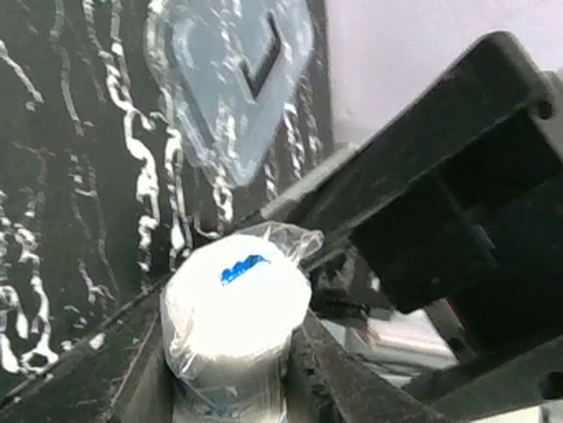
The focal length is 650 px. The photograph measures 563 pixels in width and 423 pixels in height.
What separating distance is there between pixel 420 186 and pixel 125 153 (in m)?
0.285

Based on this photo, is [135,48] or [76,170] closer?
[76,170]

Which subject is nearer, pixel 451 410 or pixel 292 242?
pixel 292 242

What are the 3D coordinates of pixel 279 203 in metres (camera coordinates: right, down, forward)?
(-0.003, -0.008, 0.662)

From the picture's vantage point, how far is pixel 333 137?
80.6 centimetres

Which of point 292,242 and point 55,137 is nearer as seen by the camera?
point 292,242

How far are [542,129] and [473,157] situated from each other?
0.023 metres

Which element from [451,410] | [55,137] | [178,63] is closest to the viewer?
[451,410]

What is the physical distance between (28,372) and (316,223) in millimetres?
256

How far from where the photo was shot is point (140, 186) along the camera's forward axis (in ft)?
1.499

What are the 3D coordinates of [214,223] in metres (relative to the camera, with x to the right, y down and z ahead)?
(-0.058, 0.010, 0.556)

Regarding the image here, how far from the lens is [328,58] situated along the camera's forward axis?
77.6cm

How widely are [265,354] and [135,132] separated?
0.350m

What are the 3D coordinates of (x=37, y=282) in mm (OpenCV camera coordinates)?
(-145, 42, 372)

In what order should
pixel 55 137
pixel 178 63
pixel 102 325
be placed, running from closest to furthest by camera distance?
pixel 55 137 → pixel 102 325 → pixel 178 63

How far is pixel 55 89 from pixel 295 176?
0.370 meters

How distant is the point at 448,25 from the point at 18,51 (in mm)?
534

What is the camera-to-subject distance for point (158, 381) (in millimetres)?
112

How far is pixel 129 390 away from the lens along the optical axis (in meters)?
0.087

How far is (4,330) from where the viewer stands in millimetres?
352

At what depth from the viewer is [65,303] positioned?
39.5cm

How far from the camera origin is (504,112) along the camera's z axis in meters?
0.179

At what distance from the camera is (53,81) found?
0.373 meters
